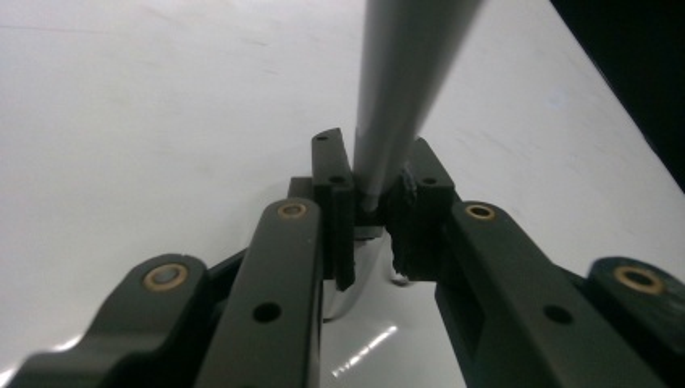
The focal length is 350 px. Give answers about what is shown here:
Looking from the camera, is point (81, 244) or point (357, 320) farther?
point (357, 320)

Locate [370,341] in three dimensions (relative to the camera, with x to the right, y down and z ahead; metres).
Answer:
(0.009, 0.046, 0.107)

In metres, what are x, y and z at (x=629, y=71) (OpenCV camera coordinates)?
(0.207, -0.087, 0.248)

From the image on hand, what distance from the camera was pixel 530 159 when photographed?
17.3 cm

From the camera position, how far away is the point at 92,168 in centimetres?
9.4

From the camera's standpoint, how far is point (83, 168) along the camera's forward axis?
93mm

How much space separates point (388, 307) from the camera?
0.113 metres

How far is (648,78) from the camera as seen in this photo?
0.798 feet

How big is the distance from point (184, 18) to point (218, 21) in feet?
0.038

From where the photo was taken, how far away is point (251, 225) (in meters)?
0.105

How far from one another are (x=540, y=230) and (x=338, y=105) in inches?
4.17

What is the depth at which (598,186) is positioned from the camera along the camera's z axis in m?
0.189

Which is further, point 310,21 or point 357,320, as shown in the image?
point 310,21

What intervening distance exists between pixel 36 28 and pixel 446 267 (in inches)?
5.19

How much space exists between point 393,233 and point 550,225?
0.105 m

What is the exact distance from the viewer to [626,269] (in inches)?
2.47

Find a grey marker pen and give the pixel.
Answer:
(404,89)

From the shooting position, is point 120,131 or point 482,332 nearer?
point 482,332
